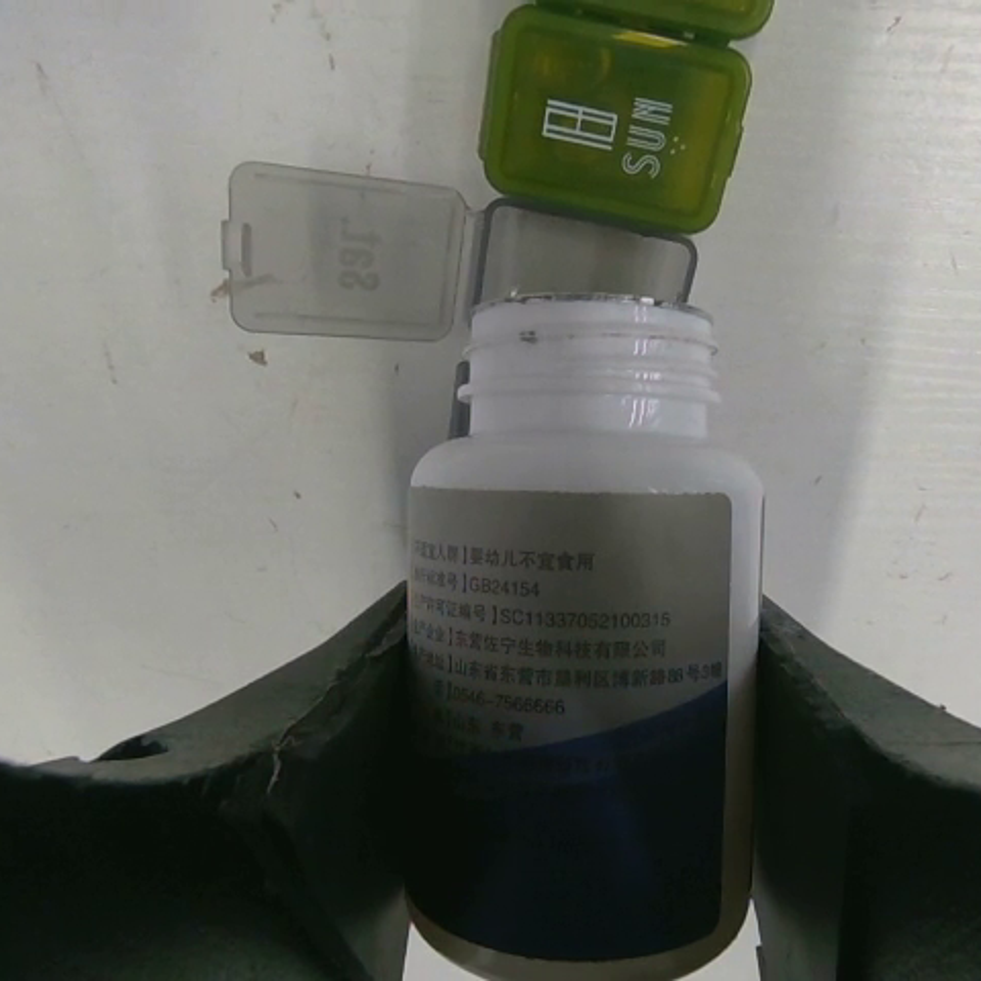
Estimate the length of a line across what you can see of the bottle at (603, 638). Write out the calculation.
True span ≈ 4.6 cm
Edges: (411, 637), (756, 639)
Span in pixels = √((756 − 411)² + (639 − 637)²) = 345 px
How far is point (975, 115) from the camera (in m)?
0.144
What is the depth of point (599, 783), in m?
0.096
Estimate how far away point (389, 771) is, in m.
0.104
